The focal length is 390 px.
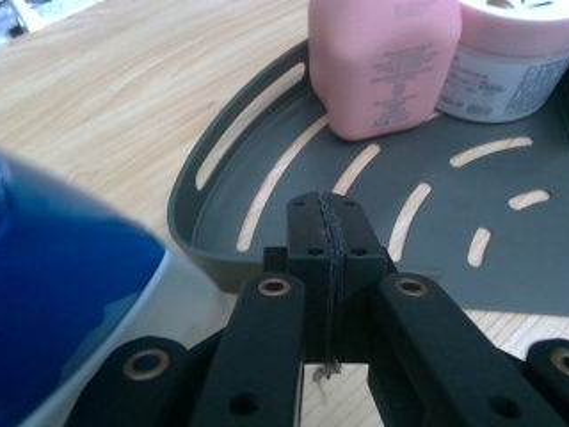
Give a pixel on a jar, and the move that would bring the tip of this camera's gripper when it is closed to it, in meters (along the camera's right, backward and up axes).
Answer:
(520, 54), offset (0.114, -0.087, 0.091)

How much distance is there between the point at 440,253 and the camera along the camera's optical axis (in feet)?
0.66

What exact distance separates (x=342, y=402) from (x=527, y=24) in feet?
0.66

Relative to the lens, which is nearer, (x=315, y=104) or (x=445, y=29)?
(x=445, y=29)

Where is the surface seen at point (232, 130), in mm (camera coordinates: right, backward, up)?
(-33, -247, 53)

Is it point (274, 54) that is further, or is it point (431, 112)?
point (274, 54)

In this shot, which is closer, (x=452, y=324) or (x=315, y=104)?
(x=452, y=324)

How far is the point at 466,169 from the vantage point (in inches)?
9.02

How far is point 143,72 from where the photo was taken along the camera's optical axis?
0.986 ft

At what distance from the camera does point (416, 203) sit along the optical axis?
219 mm

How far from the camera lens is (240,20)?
12.94 inches

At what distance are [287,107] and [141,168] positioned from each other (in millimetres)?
104

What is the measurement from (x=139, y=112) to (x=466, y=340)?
0.882 feet

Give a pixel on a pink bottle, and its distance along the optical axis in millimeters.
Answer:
[383,61], 191 millimeters

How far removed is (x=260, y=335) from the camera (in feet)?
0.20

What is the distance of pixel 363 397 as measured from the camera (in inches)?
6.65

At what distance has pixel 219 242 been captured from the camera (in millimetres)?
213

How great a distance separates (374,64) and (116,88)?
201mm

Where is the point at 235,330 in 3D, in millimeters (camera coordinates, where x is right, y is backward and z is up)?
(-8, -63, -19)
